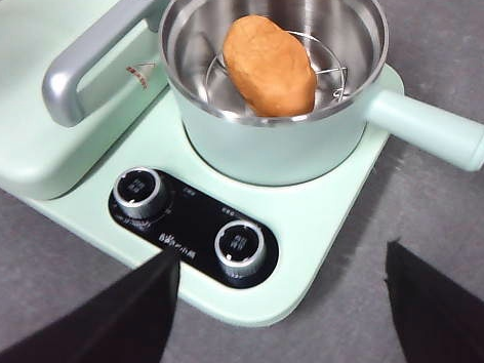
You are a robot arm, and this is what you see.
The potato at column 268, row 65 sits 30.7 centimeters from the camera.
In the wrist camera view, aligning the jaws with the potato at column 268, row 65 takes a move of 0.9 centimeters left and 1.3 centimeters up.
